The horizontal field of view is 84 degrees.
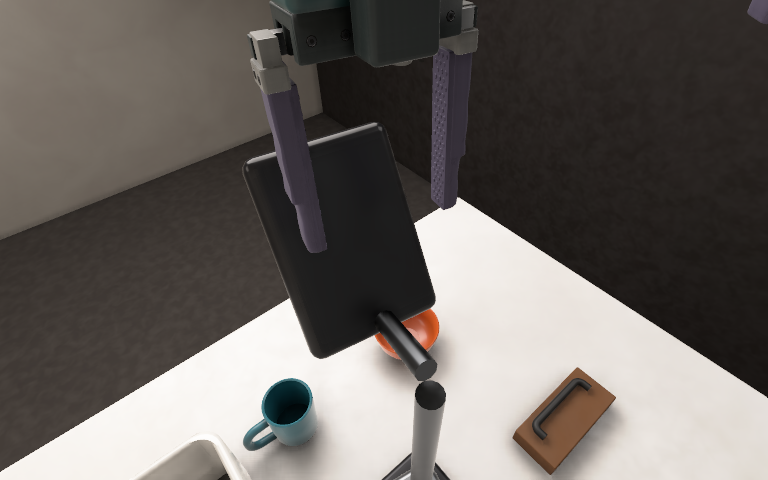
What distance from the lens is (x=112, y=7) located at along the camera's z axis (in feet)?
6.384

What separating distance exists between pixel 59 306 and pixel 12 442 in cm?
58.8

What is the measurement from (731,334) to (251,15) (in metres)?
2.639

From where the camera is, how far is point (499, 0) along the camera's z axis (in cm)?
153.7

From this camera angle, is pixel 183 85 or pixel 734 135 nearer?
pixel 734 135

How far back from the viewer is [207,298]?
1855 mm

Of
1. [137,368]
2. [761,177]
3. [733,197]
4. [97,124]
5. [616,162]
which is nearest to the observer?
[761,177]

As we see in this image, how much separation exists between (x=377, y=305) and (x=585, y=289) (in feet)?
1.709

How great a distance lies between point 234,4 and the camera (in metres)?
2.268

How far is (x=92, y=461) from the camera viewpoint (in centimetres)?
55.6

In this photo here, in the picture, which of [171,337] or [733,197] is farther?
[171,337]

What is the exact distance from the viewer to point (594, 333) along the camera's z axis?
672 mm

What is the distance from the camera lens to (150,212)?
228.0 cm

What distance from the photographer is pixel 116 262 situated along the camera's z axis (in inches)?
79.67

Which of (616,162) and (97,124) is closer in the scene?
(616,162)

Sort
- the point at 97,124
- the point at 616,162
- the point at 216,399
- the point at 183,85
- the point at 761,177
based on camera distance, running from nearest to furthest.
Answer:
1. the point at 216,399
2. the point at 761,177
3. the point at 616,162
4. the point at 97,124
5. the point at 183,85

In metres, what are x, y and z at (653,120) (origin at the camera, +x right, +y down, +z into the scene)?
(0.838, -0.372, 1.320)

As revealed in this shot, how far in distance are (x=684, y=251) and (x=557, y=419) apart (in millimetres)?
1202

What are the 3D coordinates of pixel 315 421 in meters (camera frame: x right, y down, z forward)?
(-0.091, 0.240, 0.561)

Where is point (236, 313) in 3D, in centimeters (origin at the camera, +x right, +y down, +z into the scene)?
(-62.4, 31.1, 179.4)

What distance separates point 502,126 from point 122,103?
1898mm

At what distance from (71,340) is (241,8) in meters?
1.830

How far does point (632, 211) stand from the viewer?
1517 millimetres
